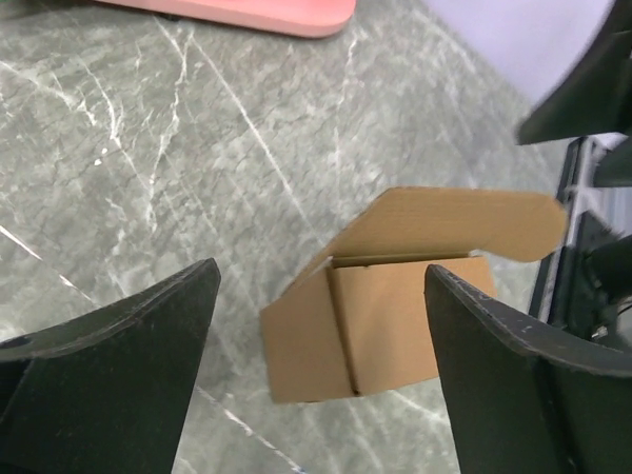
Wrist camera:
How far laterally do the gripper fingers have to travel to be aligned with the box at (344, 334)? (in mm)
That's 10 millimeters to the right.
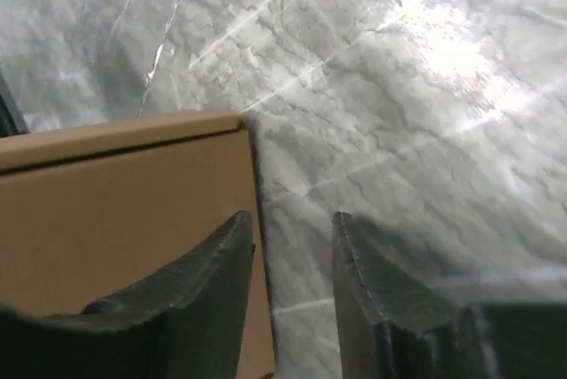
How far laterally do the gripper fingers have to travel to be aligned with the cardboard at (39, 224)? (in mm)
That's 65 millimeters to the left.
